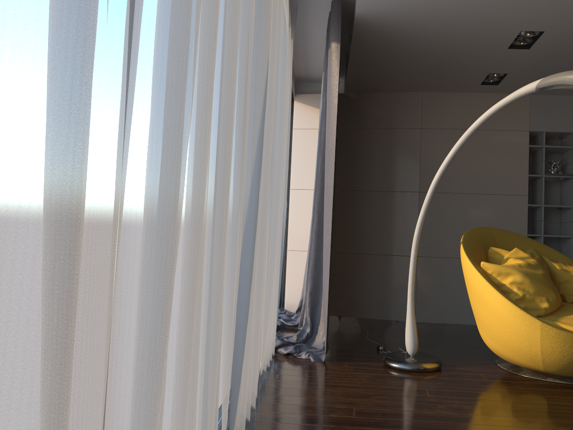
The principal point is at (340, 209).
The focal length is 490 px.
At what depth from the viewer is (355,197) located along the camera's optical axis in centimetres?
547

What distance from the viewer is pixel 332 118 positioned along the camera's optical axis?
3558 millimetres

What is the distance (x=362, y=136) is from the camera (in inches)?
216

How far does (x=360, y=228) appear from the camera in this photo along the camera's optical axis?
5.44 metres

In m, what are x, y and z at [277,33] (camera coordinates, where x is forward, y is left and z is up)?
(2.71, 0.34, 0.97)

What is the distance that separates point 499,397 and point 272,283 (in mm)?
1463

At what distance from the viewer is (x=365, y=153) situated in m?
5.48

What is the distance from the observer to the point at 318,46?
4.73 metres

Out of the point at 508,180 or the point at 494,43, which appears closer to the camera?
the point at 494,43

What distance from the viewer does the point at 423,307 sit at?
5.25 m

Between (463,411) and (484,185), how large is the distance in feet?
10.5

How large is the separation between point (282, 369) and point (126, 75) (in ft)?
9.10

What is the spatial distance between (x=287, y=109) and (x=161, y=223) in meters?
2.85

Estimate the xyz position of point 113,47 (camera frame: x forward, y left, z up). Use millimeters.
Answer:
(674, 310, 223)

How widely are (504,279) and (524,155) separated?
2.50m

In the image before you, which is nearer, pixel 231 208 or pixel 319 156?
pixel 231 208

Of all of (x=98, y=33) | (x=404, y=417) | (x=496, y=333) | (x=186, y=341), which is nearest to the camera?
(x=98, y=33)

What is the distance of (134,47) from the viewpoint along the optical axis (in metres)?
0.72

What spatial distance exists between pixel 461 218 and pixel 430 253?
51cm

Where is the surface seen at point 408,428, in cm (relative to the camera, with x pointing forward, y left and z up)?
(227, -31, -101)

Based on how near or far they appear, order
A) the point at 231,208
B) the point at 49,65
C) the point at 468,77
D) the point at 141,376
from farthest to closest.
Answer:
the point at 468,77 > the point at 231,208 > the point at 141,376 > the point at 49,65

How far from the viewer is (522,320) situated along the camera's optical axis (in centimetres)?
293
